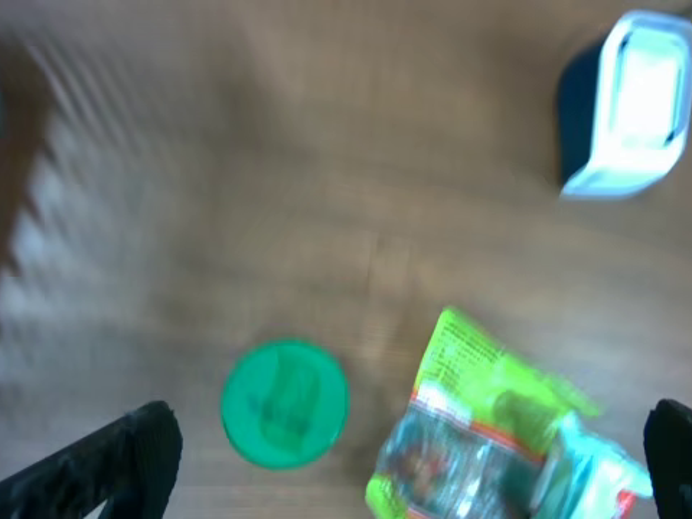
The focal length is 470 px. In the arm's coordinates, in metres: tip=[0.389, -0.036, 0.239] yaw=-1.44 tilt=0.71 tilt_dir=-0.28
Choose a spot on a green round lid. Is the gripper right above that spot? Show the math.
Green round lid: at (287, 391)
Going straight down, the gripper lands at: (311, 377)
Offset right in the image ≈ -0.012 m
Offset up in the image ≈ -0.007 m
Image right, in the arm's axes = (cos(yaw), sin(yaw)) = (cos(-1.44), sin(-1.44)) = (0.130, -0.991)
Image up, in the arm's axes = (-sin(yaw), cos(yaw)) = (0.991, 0.130)
Move = offset right * image right + offset up * image up = -0.012 * (0.130, -0.991) + (-0.007) * (0.991, 0.130) = (-0.008, 0.011) m
Goal = tip + move = (0.389, -0.036) + (-0.008, 0.011) = (0.381, -0.025) m
Distance to move = sqrt((-0.008)^2 + 0.011^2) = 0.014 m
Lined up (within 0.02 m)? 0.014 < 0.02, so yes
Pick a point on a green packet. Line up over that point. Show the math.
Green packet: at (482, 397)
Going straight down, the gripper lands at: (311, 377)
Offset right in the image ≈ 0.134 m
Offset up in the image ≈ -0.020 m
Image right, in the arm's axes = (cos(yaw), sin(yaw)) = (cos(-1.44), sin(-1.44)) = (0.130, -0.991)
Image up, in the arm's axes = (-sin(yaw), cos(yaw)) = (0.991, 0.130)
Move = offset right * image right + offset up * image up = 0.134 * (0.130, -0.991) + (-0.020) * (0.991, 0.130) = (-0.002, -0.135) m
Goal = tip + move = (0.389, -0.036) + (-0.002, -0.135) = (0.387, -0.171) m
Distance to move = sqrt((-0.002)^2 + (-0.135)^2) = 0.135 m
Lined up before moving (within 0.02 m)? 0.135 >= 0.02, so no
